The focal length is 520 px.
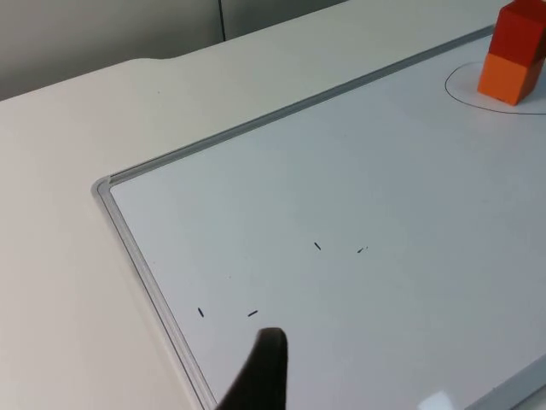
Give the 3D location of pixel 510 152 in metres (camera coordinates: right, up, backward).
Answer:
(0.247, 0.065, -0.557)

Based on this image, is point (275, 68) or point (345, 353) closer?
point (345, 353)

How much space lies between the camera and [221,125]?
622 mm

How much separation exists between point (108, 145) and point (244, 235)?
22.0 centimetres

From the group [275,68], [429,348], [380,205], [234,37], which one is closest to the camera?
[429,348]

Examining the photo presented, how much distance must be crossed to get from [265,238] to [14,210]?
264mm

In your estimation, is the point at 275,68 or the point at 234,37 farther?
the point at 234,37

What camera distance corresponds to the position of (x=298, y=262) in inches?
18.58

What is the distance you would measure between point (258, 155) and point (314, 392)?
0.274 meters

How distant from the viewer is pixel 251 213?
0.517 m

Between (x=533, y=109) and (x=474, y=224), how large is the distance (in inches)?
7.92

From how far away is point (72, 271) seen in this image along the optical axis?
1.587 feet

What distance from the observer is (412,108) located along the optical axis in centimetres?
61.6

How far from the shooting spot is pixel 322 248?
18.97 inches

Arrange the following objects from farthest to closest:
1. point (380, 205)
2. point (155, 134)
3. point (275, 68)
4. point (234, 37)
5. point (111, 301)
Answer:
point (234, 37) → point (275, 68) → point (155, 134) → point (380, 205) → point (111, 301)

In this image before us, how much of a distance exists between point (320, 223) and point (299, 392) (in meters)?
0.168

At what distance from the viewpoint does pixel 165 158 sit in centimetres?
57.9

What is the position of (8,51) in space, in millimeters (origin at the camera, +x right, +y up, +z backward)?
(-351, 214, -695)

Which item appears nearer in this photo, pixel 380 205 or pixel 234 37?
pixel 380 205

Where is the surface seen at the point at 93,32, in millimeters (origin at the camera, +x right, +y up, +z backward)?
(-252, 250, -729)

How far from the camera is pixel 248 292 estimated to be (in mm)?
453

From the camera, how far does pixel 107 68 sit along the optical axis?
0.722 metres

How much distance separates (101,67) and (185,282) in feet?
1.455
